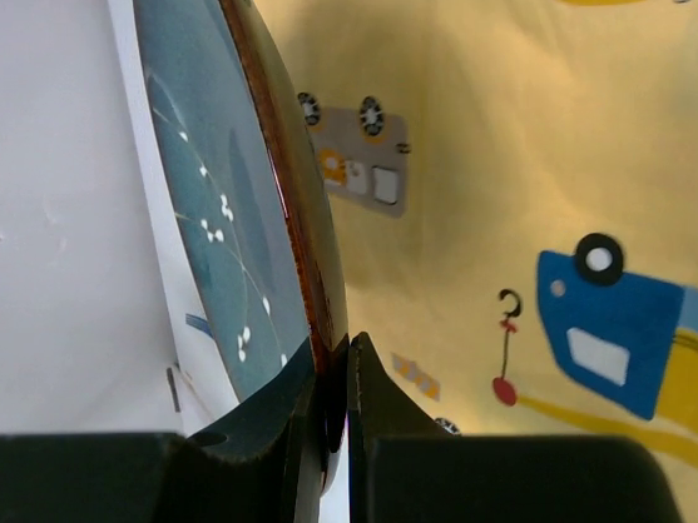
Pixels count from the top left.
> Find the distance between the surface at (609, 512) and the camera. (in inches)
1.1
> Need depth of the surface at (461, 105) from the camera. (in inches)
7.7
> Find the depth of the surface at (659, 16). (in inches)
5.3
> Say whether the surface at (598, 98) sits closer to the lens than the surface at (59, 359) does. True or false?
true
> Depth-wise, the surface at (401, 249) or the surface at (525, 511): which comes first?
surface at (525, 511)
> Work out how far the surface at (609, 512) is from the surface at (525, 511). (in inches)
0.2
